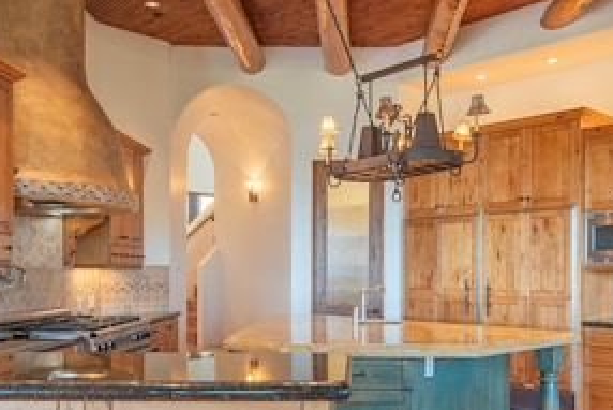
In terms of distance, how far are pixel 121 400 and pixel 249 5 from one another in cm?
507

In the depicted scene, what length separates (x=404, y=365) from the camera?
3.79 metres

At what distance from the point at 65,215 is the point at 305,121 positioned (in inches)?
113

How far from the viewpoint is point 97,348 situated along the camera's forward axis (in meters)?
4.45

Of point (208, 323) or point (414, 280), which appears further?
point (208, 323)

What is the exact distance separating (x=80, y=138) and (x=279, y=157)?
3.67 metres

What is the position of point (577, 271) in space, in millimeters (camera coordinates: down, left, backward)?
(549, -2256, -5824)

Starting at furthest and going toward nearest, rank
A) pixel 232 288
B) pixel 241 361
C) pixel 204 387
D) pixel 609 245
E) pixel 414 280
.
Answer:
pixel 232 288, pixel 414 280, pixel 609 245, pixel 241 361, pixel 204 387

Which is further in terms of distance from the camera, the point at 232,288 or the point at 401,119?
the point at 232,288

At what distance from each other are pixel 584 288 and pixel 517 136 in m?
1.47

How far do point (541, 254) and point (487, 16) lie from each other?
7.50 ft

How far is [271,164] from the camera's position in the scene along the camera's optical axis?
338 inches

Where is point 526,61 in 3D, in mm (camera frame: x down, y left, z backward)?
(-1352, -2074, -6565)

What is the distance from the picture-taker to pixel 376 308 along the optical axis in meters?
7.46

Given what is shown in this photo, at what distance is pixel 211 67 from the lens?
7704mm

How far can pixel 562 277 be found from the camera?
5.90 metres

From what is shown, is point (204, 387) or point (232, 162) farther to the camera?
point (232, 162)

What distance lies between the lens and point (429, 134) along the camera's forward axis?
4063mm

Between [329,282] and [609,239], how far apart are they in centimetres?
304

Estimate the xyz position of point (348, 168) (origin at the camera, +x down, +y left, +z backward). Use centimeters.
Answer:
(-23, -27, -442)

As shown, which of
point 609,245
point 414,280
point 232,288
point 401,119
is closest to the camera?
point 401,119

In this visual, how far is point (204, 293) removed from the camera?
9687mm

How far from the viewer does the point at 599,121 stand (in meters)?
6.20
